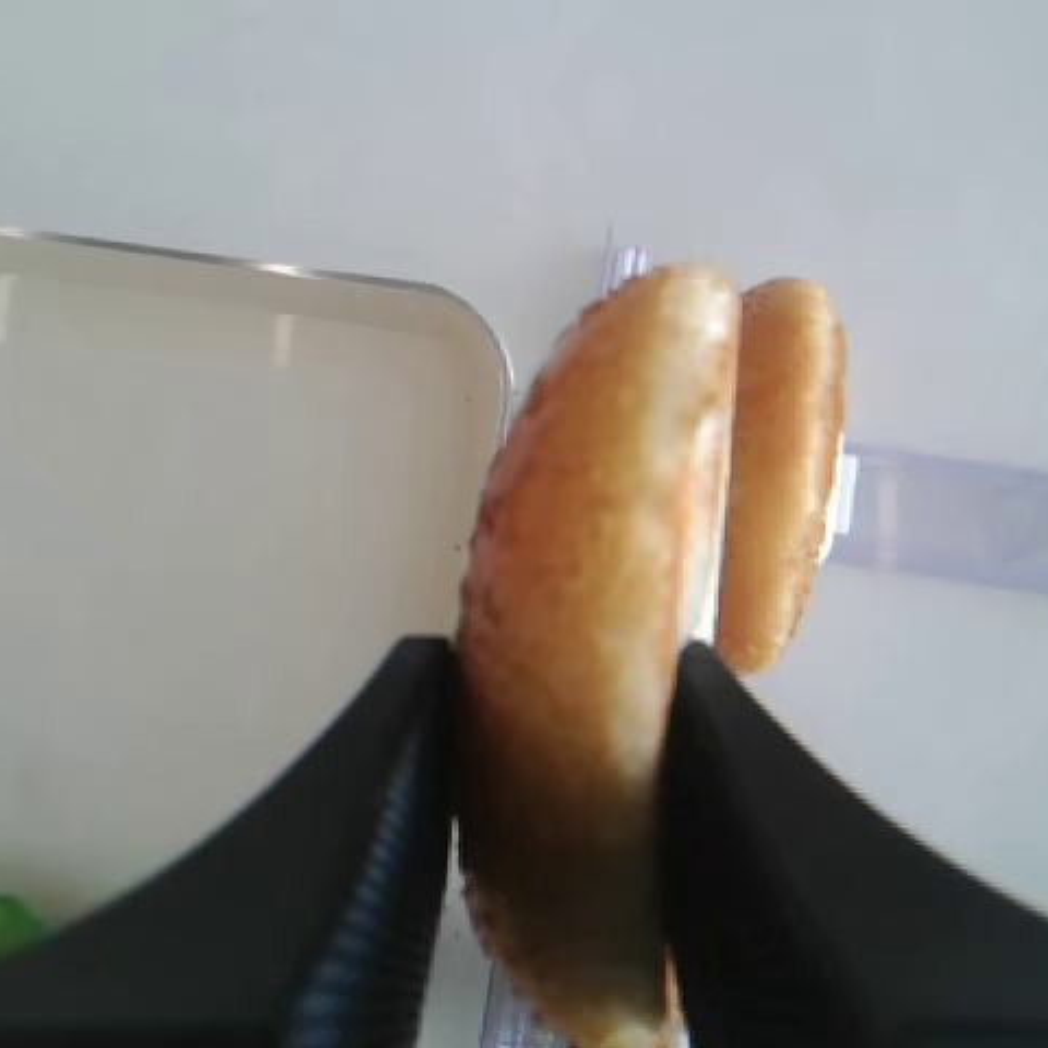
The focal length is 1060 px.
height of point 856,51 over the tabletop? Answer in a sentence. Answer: Its height is 0.0 in.
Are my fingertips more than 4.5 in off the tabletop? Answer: Yes.
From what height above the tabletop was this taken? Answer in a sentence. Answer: The camera is at 11.9 in.
